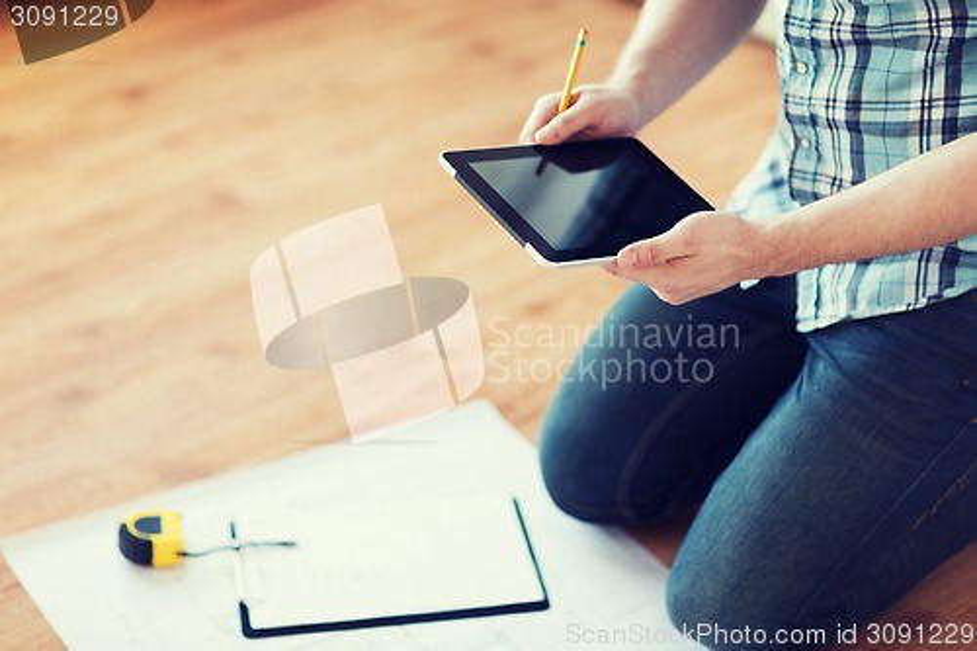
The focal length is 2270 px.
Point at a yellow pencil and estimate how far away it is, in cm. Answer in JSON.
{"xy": [573, 71], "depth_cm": 206.6}
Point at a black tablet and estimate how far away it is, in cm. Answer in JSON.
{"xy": [575, 196], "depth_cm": 203.6}
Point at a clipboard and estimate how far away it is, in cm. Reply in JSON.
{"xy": [387, 567], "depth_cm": 217.8}
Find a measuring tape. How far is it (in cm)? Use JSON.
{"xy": [167, 540], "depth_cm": 217.7}
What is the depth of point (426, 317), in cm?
255.3
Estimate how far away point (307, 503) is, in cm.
226.5
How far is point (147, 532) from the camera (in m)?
2.18
